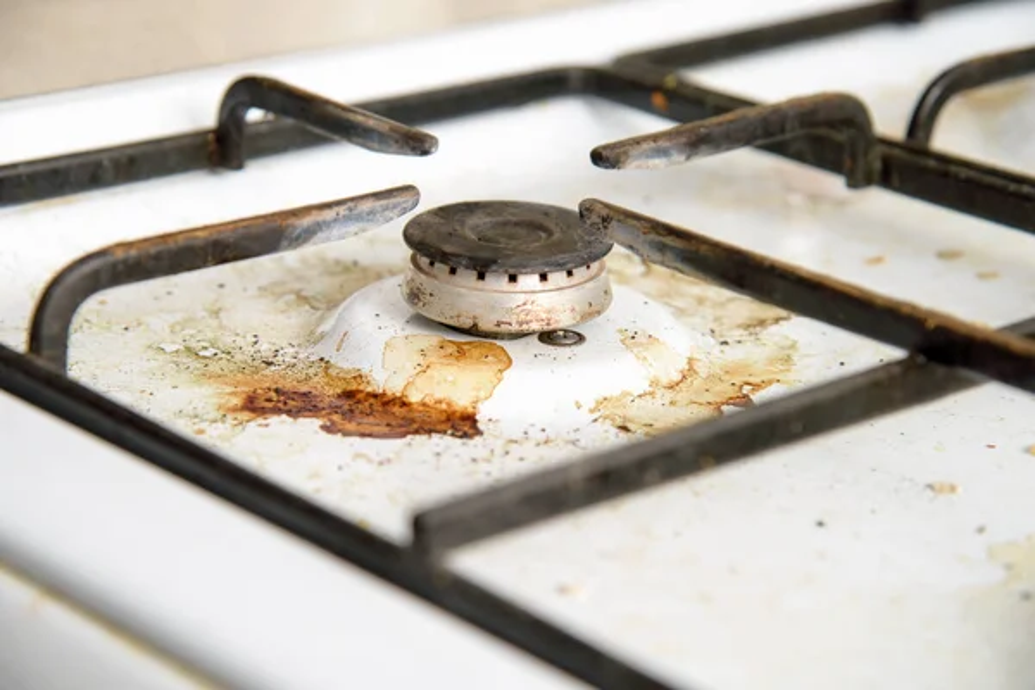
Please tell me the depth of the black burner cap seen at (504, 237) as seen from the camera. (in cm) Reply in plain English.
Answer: The distance from the camera to the black burner cap seen at (504, 237) is 67.5 centimeters.
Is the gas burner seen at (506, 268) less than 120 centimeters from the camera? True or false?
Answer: true
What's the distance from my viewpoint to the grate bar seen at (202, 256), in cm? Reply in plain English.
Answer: The depth of the grate bar seen at (202, 256) is 63.6 centimeters.
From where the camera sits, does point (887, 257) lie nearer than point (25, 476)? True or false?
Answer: false
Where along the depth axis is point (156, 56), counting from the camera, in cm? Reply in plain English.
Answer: From where the picture was taken, point (156, 56) is about 82.3 centimeters away.
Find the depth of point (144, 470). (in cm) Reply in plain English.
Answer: The z-distance from the camera to point (144, 470) is 54.6 centimeters.
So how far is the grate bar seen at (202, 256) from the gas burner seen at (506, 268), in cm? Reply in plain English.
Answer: A string stretched from the grate bar seen at (202, 256) to the gas burner seen at (506, 268) would measure 7.9 centimeters.
